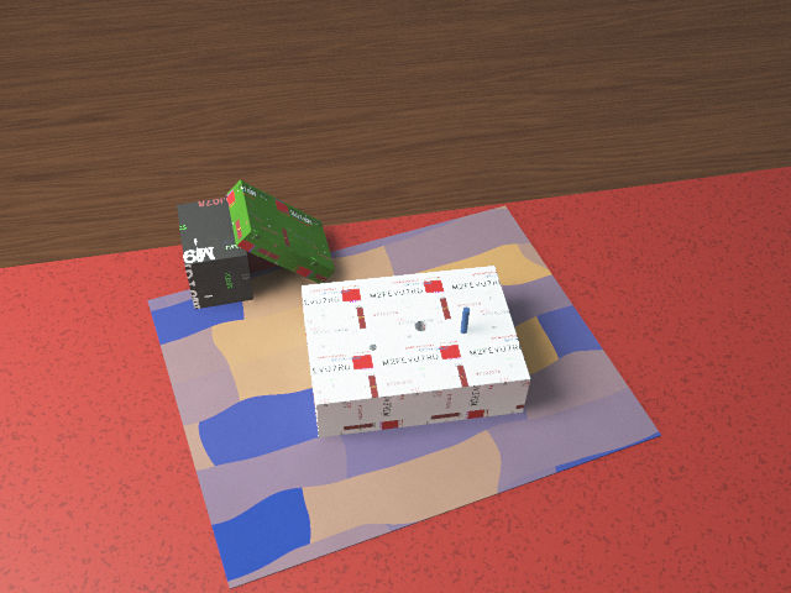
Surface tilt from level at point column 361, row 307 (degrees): 0
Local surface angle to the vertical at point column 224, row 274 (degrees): 0
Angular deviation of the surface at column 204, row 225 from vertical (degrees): 90
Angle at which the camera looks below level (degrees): 49
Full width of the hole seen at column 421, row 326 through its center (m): 0.01
